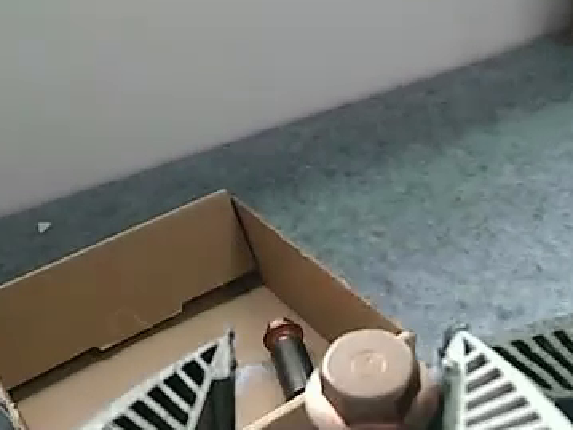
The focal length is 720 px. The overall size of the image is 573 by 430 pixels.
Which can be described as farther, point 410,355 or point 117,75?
point 117,75

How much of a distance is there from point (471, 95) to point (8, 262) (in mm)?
378

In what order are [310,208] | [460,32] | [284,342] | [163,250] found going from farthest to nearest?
[460,32] → [310,208] → [163,250] → [284,342]

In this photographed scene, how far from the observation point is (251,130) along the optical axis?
0.577m

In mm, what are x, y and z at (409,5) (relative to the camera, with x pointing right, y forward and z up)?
(100, 594, 169)

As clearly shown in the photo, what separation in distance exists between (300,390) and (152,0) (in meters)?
0.297

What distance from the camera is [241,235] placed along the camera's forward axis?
410mm

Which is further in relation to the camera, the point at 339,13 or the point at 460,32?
the point at 460,32

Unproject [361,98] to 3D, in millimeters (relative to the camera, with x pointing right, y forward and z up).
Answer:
(63, 611, 98)

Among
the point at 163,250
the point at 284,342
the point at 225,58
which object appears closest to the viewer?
the point at 284,342

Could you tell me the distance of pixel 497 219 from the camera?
0.451m

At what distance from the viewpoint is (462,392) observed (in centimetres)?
10.6

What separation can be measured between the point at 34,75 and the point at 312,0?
0.692 ft

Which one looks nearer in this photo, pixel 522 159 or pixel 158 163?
pixel 522 159

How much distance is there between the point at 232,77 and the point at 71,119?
0.123 meters

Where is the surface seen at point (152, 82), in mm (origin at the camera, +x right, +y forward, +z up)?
(-97, 521, 95)

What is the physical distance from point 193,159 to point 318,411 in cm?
44.0

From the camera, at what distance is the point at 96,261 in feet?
1.216

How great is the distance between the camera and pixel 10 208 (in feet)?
1.685

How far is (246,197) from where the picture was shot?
1.633 feet

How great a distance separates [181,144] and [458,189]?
8.33 inches

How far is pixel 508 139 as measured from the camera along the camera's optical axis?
0.531 metres

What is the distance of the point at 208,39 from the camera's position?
1.724 feet
